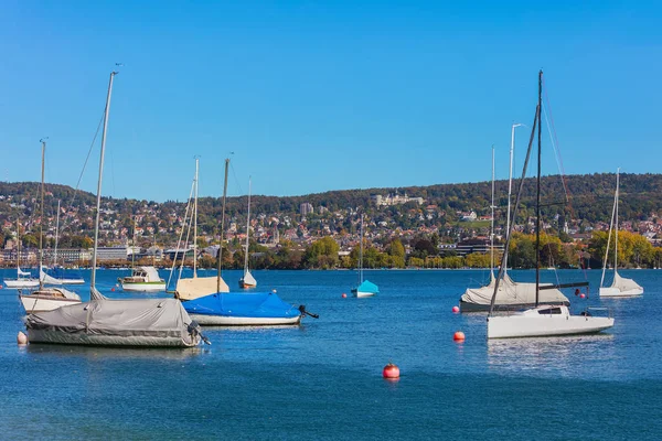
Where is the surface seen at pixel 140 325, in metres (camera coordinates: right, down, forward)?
(-8.62, 4.77, 41.72)

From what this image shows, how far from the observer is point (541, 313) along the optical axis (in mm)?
46312

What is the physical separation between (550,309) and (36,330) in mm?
25300

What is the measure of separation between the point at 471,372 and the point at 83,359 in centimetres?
1648

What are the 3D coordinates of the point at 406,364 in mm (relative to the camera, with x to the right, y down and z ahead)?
(3224, 6142, 39312)

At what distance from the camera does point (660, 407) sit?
97.8 ft

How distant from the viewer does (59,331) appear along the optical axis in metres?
42.9

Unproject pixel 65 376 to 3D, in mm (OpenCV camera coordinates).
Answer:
(-10204, 6003, 35438)

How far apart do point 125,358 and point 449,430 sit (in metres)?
18.1

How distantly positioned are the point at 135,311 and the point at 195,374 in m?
7.07

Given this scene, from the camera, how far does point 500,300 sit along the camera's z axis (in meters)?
63.8

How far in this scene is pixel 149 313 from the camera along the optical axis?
137 feet

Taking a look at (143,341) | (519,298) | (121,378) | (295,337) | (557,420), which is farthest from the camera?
(519,298)

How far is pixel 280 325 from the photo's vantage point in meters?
55.0

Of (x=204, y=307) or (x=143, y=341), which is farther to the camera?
(x=204, y=307)

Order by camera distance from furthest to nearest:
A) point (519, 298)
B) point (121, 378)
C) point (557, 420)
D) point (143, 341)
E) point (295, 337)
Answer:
point (519, 298) → point (295, 337) → point (143, 341) → point (121, 378) → point (557, 420)

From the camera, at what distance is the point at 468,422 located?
27.5 m

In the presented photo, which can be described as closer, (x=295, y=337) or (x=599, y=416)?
(x=599, y=416)

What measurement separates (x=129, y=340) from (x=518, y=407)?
19.6 meters

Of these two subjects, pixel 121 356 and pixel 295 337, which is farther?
pixel 295 337

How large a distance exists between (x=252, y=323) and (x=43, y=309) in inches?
592

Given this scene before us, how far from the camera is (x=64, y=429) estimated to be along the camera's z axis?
2638 cm

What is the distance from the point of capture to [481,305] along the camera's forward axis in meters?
67.6
